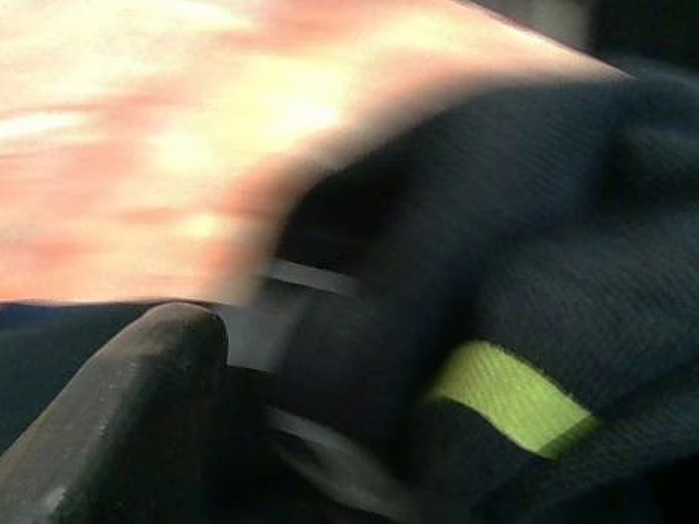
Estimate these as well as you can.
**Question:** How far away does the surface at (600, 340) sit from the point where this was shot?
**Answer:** 5.9cm.

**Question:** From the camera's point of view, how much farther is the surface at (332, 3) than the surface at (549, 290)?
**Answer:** 33.7cm.

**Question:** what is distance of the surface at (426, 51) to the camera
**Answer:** 33.5cm.

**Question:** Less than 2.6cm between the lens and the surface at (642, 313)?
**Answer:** Nope.

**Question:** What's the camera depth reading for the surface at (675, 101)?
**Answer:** 7.8cm.

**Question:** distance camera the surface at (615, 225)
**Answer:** 6.8cm.

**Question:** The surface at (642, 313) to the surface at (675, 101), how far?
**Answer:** 3.4cm.

